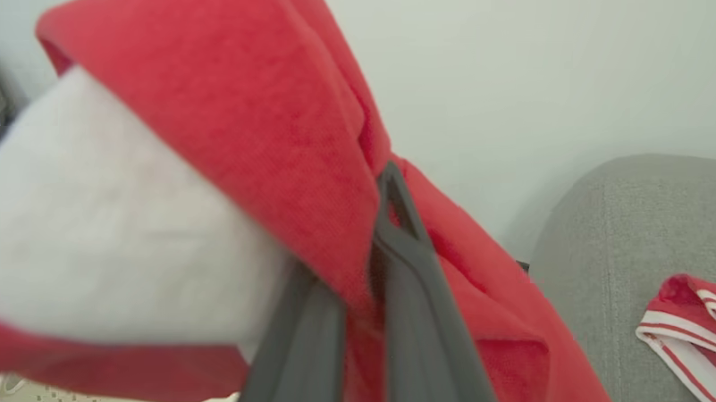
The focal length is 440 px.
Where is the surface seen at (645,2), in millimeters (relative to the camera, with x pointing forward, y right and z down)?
(400, 270, -186)

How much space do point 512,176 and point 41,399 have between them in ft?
2.05

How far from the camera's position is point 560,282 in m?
0.40

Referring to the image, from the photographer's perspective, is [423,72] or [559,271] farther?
[423,72]

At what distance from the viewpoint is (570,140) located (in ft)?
1.73

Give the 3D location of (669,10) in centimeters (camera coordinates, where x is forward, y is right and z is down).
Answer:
(39.7, 28.9, -17.7)

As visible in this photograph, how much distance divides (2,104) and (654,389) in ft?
4.29

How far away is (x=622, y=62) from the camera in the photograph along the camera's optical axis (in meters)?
0.44

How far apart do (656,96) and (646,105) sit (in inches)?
0.54

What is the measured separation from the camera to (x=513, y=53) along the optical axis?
1.586ft

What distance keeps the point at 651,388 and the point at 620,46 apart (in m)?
0.33

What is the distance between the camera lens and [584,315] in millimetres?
336

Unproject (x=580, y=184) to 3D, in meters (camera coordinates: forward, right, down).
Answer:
(0.481, 0.239, -0.019)

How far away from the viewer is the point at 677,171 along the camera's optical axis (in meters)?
0.41

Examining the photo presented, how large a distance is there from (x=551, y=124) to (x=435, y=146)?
151 millimetres

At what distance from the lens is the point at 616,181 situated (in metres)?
0.42

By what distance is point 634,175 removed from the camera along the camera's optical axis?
0.42 meters

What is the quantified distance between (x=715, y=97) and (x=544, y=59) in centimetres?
16.5

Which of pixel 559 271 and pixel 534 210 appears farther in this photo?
pixel 534 210

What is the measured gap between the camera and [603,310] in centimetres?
32.4
